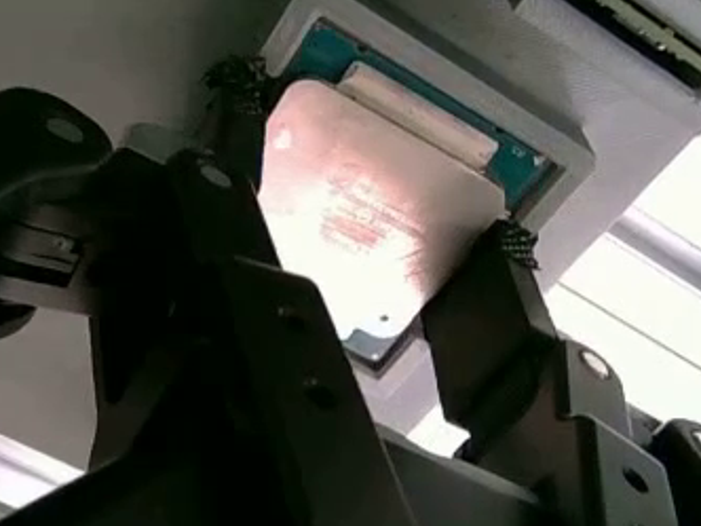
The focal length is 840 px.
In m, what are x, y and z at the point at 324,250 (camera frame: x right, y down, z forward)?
(-0.005, -0.002, 0.147)

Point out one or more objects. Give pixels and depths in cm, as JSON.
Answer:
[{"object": "cpu", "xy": [355, 218], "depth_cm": 14.3}]

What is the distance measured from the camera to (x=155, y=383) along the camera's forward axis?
0.094 meters

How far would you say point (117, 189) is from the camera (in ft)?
0.348

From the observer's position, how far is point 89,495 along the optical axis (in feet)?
0.223

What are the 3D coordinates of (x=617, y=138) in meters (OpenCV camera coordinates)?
(0.048, -0.022, 0.153)

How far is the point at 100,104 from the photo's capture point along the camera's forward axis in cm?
15.0

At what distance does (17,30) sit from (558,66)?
9.4 cm

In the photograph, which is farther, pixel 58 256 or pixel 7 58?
pixel 7 58

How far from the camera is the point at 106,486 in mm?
70

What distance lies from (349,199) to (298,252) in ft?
0.044

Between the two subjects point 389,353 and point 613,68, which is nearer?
point 613,68

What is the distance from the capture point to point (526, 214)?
0.480ft

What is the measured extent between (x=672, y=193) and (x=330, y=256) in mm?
70

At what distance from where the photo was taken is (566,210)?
0.161 metres

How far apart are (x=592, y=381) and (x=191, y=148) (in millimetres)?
64

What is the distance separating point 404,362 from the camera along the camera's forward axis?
0.164 meters

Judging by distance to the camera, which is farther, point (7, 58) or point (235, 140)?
point (7, 58)
